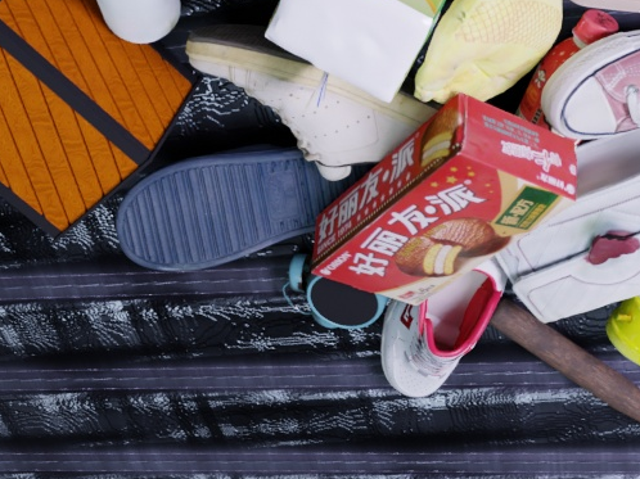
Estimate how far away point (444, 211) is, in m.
0.95
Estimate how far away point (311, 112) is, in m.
0.96
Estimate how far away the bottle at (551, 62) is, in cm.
98.0
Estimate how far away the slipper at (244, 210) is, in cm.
108.4
